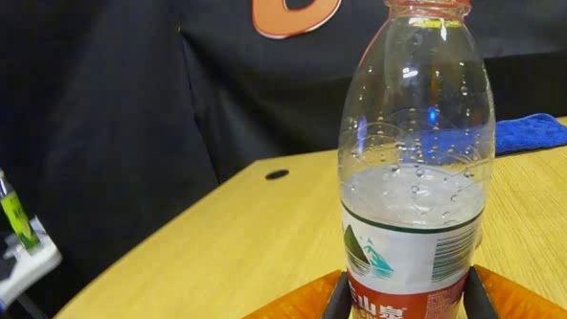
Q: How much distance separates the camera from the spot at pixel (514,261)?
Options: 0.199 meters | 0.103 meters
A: 0.199 meters
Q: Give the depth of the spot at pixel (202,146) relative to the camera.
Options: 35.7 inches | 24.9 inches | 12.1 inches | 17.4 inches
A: 35.7 inches
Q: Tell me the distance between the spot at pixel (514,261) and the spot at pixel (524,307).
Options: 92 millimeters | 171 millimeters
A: 171 millimeters
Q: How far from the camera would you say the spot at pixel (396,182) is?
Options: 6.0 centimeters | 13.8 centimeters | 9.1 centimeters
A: 9.1 centimeters
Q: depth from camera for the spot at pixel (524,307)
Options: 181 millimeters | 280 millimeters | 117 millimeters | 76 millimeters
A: 76 millimeters
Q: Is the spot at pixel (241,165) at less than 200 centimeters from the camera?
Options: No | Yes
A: Yes
